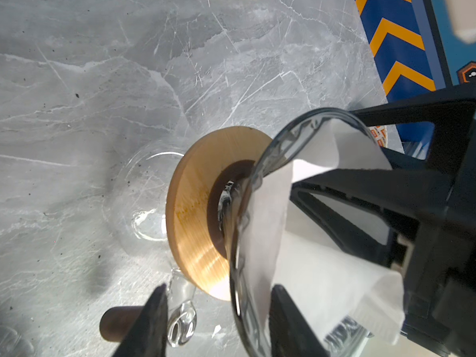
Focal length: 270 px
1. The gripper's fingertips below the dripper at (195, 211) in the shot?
Yes
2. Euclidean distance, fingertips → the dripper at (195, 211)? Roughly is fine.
Approx. 6 cm
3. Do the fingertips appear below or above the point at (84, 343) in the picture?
Above
